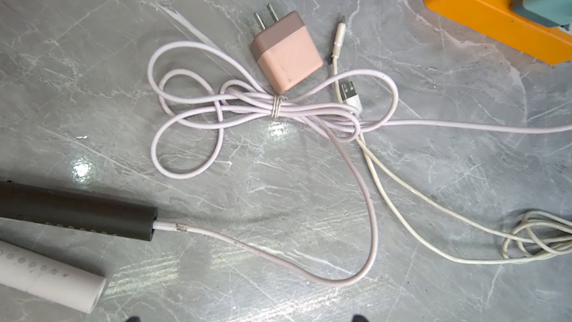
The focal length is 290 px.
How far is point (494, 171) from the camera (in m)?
0.288
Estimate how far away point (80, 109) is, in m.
0.228
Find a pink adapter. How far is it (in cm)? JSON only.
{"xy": [284, 50], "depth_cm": 22.5}
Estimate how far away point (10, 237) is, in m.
0.223
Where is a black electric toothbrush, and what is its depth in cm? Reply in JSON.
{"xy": [51, 207], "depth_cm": 20.6}
